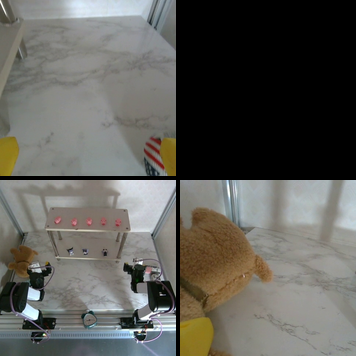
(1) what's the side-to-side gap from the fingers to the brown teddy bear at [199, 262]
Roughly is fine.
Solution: 10cm left
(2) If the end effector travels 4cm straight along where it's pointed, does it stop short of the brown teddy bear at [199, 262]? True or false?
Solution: true
